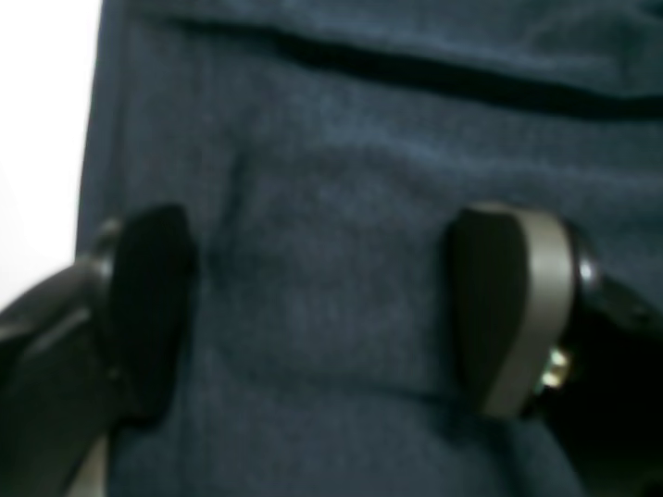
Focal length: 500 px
Prompt: depth of the point at column 250, row 126
[mm] No need to be exact.
Response: 114 millimetres.

Prompt: What depth does the camera see the point at column 146, row 487 at (mm)? No need to be exact.
Response: 98 millimetres.

Prompt: Does the point at column 572, row 7 appear closer to the camera than the point at column 352, row 344 in this picture? Return a boolean.
Response: False

